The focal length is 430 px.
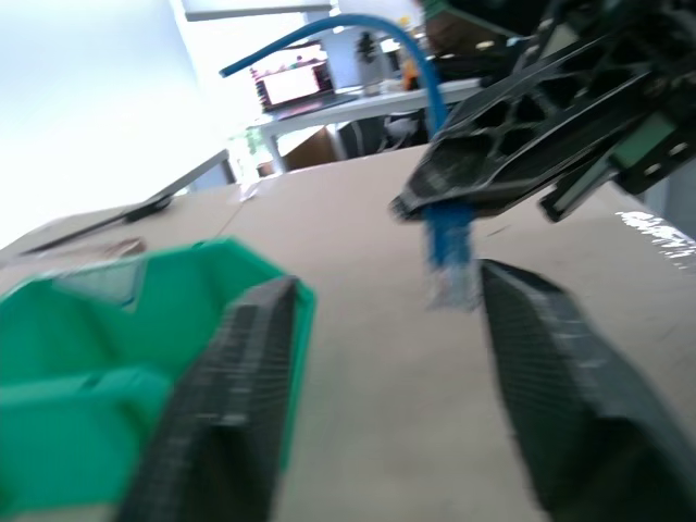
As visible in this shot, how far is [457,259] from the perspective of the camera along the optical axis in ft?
0.31

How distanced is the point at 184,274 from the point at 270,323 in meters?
0.19

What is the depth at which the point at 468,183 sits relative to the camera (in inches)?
3.84

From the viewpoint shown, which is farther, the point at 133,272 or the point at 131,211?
the point at 131,211

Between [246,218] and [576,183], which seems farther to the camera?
[246,218]

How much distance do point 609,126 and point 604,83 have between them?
0.01 metres

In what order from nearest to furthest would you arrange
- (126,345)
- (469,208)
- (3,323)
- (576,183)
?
(469,208) → (576,183) → (3,323) → (126,345)

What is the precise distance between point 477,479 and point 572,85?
0.445 ft

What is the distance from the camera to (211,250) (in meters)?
0.24

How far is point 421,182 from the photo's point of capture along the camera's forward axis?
102mm

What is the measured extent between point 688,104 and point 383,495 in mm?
157

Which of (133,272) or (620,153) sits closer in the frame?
(620,153)

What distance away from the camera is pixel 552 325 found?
69 mm

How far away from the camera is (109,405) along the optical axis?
0.510ft

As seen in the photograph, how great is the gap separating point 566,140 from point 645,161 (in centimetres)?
3.0

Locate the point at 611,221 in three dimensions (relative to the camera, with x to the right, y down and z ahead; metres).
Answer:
(0.189, -0.030, 0.304)

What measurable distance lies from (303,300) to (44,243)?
1.782 feet

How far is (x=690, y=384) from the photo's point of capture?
173mm

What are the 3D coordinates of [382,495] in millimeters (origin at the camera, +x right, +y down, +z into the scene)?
(13, 90, 164)

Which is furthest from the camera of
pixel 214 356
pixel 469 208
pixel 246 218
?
pixel 246 218

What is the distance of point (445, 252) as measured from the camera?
0.10 m

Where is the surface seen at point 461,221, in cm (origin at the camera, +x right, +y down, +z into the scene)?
(2.6, -0.9, 9.7)

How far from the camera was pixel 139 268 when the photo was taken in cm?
24.9
